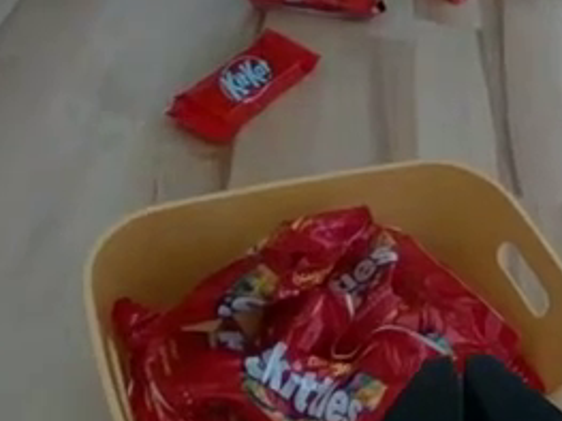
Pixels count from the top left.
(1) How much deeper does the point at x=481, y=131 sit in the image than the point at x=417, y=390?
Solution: About 29.1 centimeters further away.
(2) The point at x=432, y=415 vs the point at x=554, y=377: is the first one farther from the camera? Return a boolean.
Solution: False
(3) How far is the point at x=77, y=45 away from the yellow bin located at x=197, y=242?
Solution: ~19.5 centimeters
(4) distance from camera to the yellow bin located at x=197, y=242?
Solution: Around 25.4 centimeters.
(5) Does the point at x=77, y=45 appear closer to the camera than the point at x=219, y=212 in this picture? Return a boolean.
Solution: False
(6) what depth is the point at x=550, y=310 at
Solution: Roughly 23.8 centimeters from the viewpoint.
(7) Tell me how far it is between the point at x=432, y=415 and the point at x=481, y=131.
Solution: 32.1 centimeters or so.
